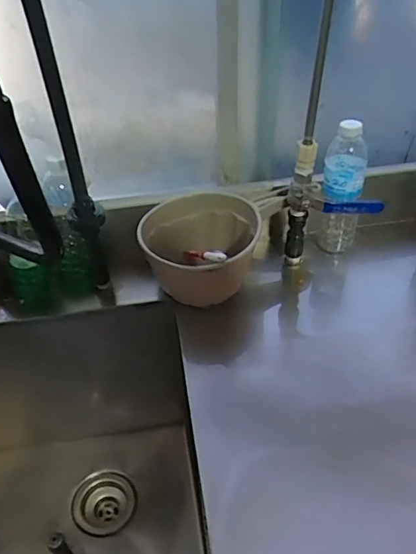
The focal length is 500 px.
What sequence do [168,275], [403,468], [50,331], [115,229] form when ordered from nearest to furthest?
[403,468] → [168,275] → [115,229] → [50,331]

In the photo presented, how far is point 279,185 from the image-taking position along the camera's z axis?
0.78 metres

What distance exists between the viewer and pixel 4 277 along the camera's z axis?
0.73 meters

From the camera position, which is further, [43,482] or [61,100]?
[43,482]

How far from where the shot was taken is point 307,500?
533 mm

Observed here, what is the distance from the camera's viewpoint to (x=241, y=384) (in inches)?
25.42

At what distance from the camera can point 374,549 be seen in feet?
1.65

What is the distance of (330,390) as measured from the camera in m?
0.64

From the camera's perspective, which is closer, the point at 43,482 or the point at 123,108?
the point at 123,108

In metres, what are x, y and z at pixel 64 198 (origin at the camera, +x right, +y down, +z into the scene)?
(-0.208, -0.114, 0.717)

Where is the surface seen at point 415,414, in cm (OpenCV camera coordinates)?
(24.7, 16.4, 59.3)

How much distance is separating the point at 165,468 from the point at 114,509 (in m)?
0.13

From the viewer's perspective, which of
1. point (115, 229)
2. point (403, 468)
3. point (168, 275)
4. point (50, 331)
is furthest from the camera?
point (50, 331)

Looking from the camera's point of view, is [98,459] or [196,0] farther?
[98,459]

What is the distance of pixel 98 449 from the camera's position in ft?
3.10

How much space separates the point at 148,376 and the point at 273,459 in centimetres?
42.9

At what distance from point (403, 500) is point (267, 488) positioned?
146 mm

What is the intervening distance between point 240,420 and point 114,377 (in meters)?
0.41

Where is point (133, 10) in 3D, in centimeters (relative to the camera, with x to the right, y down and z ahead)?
(-10.9, -38.7, 73.6)

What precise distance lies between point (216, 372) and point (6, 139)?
15.23 inches

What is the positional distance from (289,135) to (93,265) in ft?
1.30

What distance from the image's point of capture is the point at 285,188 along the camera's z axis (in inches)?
29.49

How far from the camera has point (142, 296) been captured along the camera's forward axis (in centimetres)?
80.7
